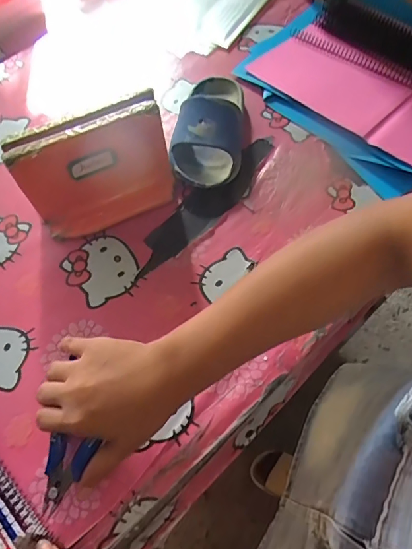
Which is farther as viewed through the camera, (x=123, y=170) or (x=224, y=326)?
(x=123, y=170)

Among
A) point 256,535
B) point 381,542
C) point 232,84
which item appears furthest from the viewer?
point 256,535

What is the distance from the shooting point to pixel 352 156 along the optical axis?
0.51 m

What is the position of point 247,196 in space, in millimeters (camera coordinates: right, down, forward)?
(49, -90, 496)

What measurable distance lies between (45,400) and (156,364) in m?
0.10

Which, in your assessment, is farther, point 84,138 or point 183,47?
point 183,47

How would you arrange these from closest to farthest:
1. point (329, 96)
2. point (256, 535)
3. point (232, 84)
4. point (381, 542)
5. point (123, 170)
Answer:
point (381, 542) < point (123, 170) < point (232, 84) < point (329, 96) < point (256, 535)

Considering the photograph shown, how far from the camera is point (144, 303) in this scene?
0.44 meters

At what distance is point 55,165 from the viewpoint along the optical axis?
1.379 feet

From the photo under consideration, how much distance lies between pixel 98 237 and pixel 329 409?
40.3 cm

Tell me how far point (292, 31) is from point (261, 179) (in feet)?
0.97

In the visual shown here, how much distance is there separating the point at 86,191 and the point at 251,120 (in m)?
0.24

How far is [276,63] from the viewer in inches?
29.06

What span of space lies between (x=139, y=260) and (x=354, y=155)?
0.29 m

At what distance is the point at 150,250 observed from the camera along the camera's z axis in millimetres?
471

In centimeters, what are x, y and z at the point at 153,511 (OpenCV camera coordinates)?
(-4.3, 19.6, 35.2)

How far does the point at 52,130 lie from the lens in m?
0.42

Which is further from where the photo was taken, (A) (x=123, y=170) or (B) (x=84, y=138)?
(A) (x=123, y=170)

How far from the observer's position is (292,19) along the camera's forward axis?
678mm

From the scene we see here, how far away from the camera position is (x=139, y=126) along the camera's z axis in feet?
1.40

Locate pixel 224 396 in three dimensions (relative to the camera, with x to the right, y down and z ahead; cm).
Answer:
(1.7, 11.3, 39.2)

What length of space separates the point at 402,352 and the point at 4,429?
3.903 feet

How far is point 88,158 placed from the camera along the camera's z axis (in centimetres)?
43.5
